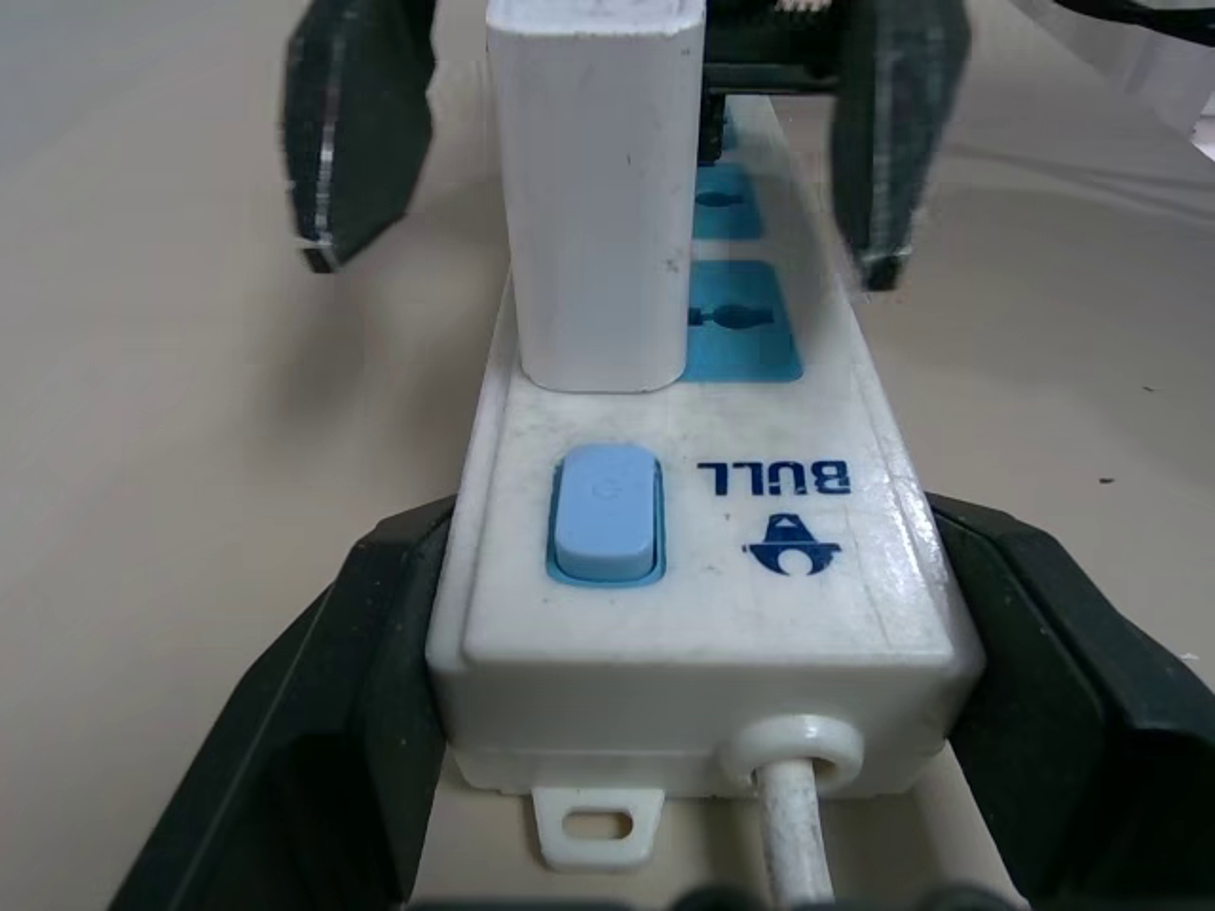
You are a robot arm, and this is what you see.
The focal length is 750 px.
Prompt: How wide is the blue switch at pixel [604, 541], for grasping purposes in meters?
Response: 0.012 m.

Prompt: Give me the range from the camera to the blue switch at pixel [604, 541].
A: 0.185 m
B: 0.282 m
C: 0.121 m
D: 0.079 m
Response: D

